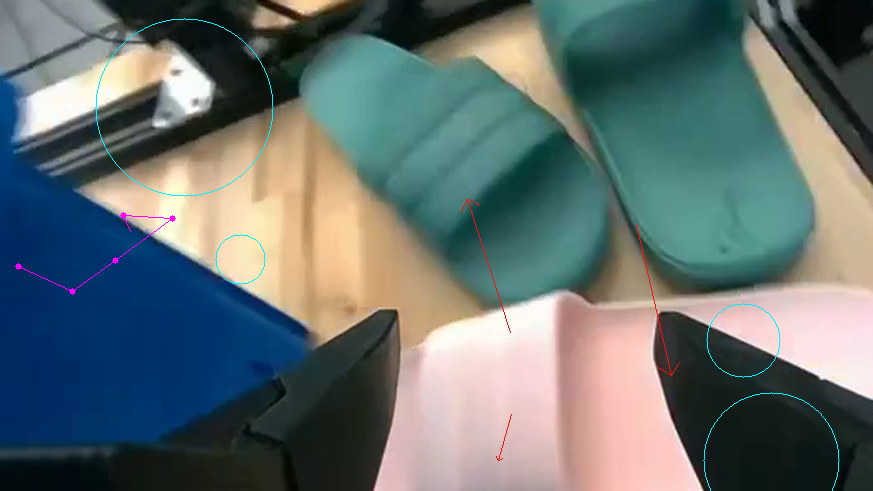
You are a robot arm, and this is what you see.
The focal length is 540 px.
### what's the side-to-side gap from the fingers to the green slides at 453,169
2.6cm left

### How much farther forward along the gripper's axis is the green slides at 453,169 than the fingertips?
19.1cm

